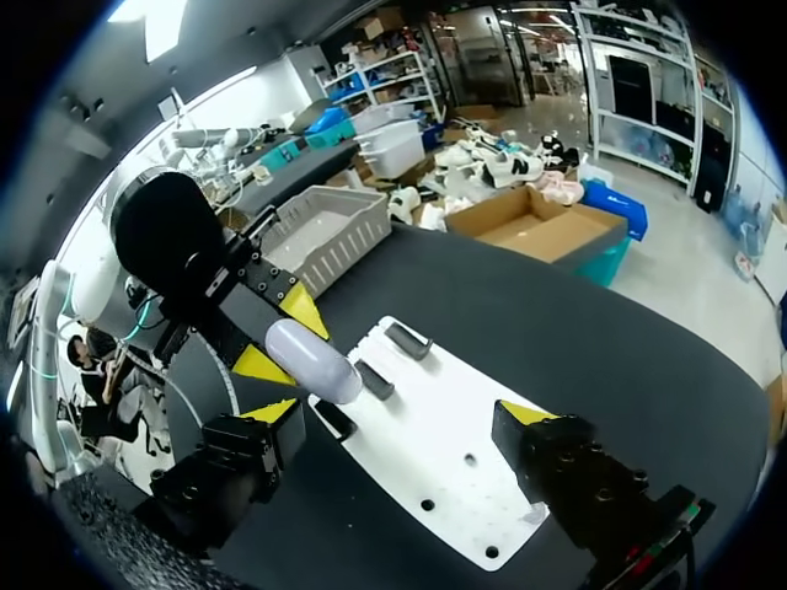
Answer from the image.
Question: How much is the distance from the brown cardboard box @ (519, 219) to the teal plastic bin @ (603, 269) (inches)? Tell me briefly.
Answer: About 19.5 inches.

